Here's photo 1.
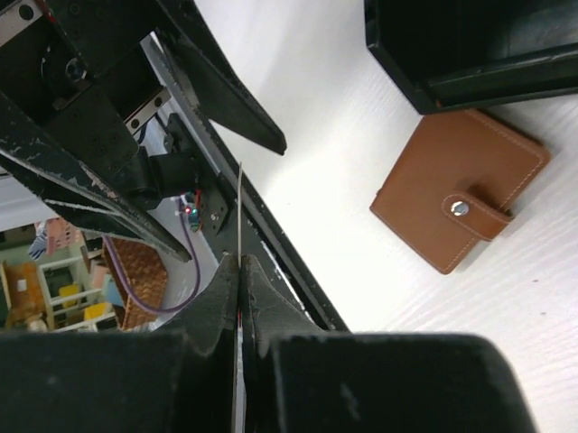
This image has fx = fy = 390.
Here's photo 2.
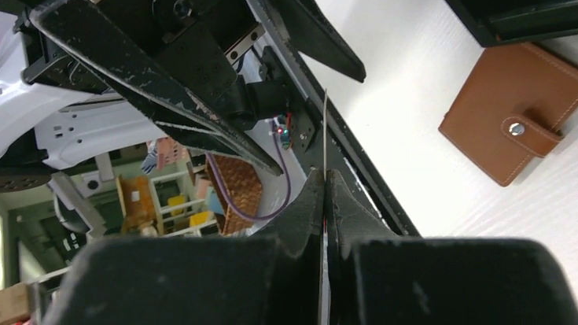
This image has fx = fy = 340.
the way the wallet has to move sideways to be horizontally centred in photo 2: left.
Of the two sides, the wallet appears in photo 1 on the right.
